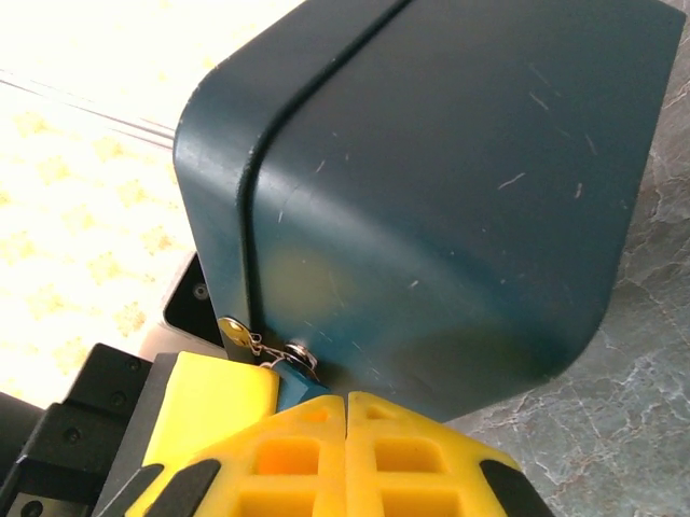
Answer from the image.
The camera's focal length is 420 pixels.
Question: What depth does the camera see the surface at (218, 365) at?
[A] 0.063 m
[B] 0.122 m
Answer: [B] 0.122 m

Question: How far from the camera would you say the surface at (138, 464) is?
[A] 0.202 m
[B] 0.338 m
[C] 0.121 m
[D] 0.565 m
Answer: [C] 0.121 m

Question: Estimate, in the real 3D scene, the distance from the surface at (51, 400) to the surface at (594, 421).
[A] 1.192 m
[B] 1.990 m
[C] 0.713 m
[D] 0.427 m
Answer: [C] 0.713 m

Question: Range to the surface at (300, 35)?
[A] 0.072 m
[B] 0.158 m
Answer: [A] 0.072 m

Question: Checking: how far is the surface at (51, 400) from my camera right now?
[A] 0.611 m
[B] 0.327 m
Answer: [A] 0.611 m

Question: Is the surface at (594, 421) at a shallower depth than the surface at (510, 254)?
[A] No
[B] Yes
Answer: [A] No

